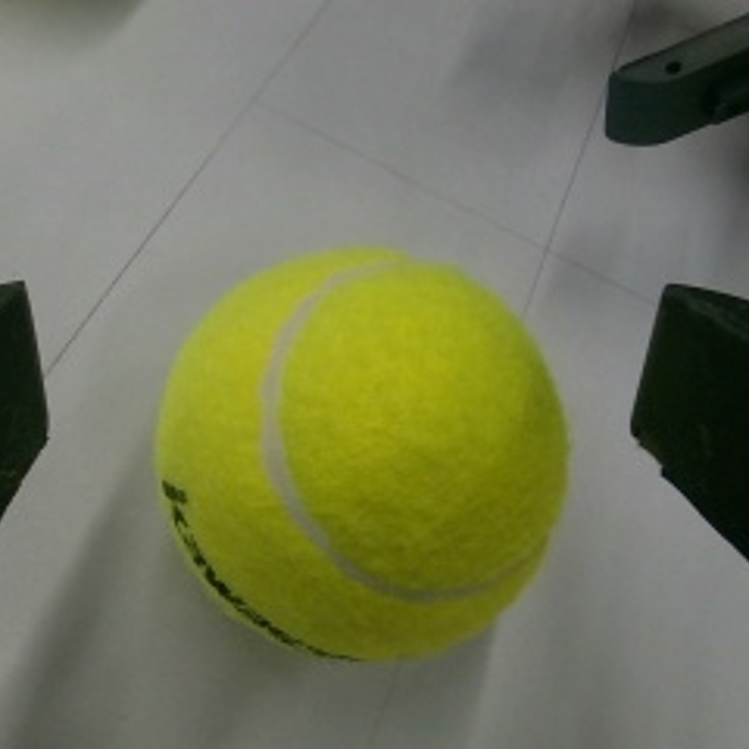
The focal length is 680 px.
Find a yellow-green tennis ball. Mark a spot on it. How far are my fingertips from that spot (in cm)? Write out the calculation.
Where the fingertips would meet: at (326, 345), depth ≈ 10.8 cm
Yellow-green tennis ball: at (363, 432), depth ≈ 8.3 cm
Forward = object depth - fingertip depth = 8.3 - 10.8 = -2.5 cm
Right of the fingertips ≈ 0.4 cm
Down from the fingertips ≈ 1.2 cm
Straight-line distance = sqrt(forward^2 + right^2 + down^2) = sqrt((-2.5)^2 + 0.4^2 + 1.2^2) = 2.8 cm
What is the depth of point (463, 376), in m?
0.089
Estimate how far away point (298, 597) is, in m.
0.089
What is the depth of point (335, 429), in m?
0.084
